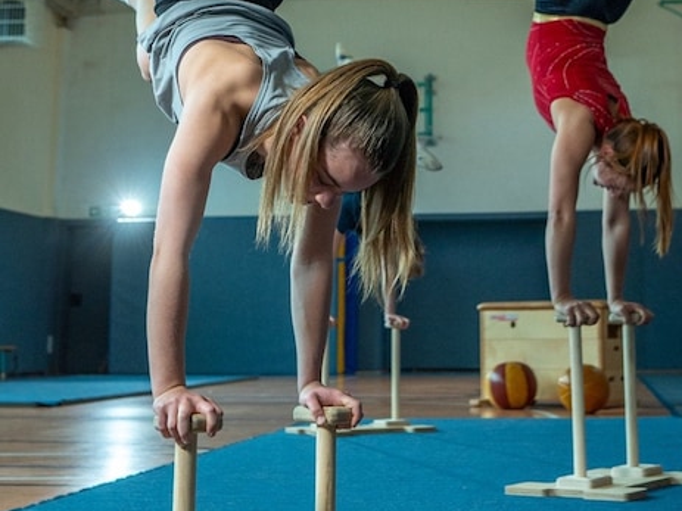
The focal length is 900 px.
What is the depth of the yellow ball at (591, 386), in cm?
477.3
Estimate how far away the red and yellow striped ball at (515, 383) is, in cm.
507.4
